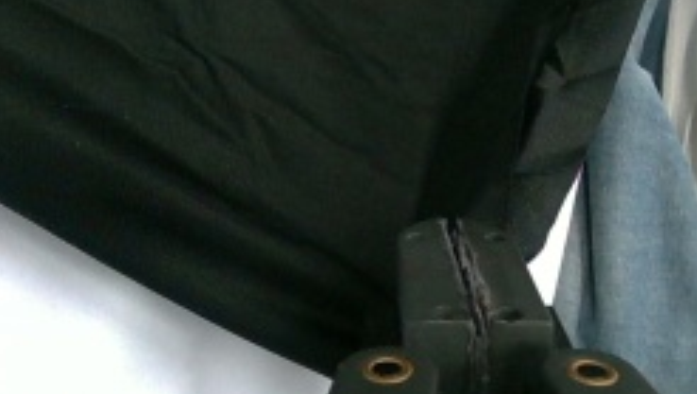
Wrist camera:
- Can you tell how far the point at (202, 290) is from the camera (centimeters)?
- Approximately 11.9 centimeters.
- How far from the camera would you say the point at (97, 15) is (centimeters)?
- Approximately 14.1 centimeters.
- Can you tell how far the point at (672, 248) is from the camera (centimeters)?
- Approximately 26.0 centimeters.
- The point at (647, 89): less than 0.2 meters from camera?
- No.
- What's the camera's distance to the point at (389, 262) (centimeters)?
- Approximately 13.6 centimeters.
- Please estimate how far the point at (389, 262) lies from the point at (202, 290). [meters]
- Approximately 0.041 meters.
